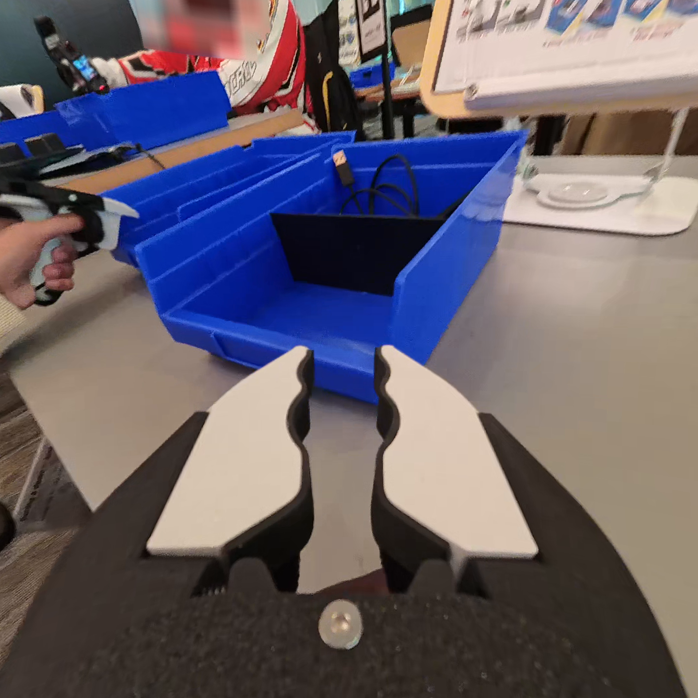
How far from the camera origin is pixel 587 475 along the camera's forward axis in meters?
0.181

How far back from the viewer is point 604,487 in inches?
6.88

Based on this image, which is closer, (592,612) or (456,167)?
(592,612)

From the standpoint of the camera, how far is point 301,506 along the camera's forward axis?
2.67 inches

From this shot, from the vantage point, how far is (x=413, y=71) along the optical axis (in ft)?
8.505

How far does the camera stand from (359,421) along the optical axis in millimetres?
234

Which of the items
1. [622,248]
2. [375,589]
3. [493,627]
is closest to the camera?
[493,627]

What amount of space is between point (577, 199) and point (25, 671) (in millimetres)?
543

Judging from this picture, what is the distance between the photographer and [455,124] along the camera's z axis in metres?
2.562

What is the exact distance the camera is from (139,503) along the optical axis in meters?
0.067

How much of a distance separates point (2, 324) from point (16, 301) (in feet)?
0.104

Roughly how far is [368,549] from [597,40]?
43.6 centimetres

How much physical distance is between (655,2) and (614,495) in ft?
1.235

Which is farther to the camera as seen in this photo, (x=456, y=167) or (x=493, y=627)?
(x=456, y=167)

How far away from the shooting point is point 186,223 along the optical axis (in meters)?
0.296

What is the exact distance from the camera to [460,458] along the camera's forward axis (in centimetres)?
7.9

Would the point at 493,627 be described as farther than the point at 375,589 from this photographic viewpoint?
No

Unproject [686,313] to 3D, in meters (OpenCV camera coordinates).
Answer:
(0.246, -0.023, 0.266)

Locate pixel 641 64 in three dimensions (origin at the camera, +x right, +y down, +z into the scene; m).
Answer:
(0.233, -0.223, 0.308)

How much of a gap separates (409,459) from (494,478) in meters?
0.018

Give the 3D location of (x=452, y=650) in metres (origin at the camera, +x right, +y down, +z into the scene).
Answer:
(0.014, 0.040, 0.044)

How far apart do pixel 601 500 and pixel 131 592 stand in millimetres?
199

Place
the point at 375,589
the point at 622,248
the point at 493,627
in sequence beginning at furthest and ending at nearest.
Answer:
the point at 622,248 > the point at 375,589 > the point at 493,627
